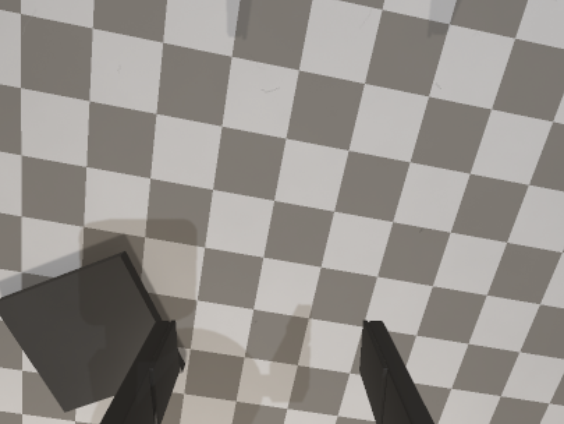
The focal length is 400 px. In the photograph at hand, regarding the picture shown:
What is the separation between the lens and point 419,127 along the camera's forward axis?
0.717ft

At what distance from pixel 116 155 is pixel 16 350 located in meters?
0.144

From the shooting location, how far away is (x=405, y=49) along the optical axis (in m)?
0.208

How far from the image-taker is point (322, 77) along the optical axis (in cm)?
21.1

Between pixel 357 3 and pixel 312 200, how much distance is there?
0.329 feet

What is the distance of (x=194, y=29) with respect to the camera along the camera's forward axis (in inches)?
8.00

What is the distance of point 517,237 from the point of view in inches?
9.30

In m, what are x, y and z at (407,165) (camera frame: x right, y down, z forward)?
(0.069, -0.026, 0.223)

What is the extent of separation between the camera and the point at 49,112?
0.211 m

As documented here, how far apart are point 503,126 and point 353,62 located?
89mm

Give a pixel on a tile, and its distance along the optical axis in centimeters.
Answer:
(82,328), 23.4 centimeters

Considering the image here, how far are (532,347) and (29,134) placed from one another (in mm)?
325

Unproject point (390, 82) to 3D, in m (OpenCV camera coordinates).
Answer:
(0.056, -0.067, 0.212)

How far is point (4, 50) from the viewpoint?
20.3 centimetres

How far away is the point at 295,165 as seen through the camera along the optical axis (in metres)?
0.222
